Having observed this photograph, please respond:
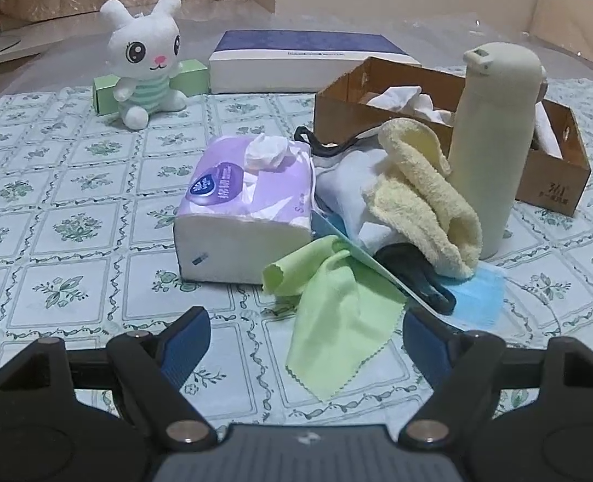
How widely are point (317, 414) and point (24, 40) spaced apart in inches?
68.98

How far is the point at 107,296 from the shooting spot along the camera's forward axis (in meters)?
0.287

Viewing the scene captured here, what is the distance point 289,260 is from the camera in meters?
0.264

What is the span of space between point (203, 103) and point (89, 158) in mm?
213

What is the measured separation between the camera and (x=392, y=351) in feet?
0.867

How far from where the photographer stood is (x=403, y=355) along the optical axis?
0.262 m

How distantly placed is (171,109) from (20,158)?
9.26 inches

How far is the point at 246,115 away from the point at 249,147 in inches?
10.63

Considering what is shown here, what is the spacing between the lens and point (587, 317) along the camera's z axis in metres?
0.275

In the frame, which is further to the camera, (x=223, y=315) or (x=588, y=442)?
(x=223, y=315)

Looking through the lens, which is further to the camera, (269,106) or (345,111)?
(269,106)

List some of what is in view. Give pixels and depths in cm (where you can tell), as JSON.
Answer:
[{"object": "cream bottle", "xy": [495, 142], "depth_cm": 27.6}, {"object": "white cloth", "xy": [347, 191], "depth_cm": 33.7}, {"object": "green box", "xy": [106, 95]}, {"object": "yellow towel", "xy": [421, 202], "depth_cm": 30.2}, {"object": "green cloth", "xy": [338, 317], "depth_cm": 27.8}, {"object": "blue face mask", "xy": [475, 301], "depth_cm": 29.8}]

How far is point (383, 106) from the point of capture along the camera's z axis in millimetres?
470

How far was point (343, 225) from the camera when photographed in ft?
1.088

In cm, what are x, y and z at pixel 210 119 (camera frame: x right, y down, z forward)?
(-12.2, -17.0, 55.0)

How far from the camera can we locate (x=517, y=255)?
33.9 cm

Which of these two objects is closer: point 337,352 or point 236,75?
point 337,352

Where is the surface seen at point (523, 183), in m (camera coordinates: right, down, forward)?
(0.250, -0.060, 0.398)
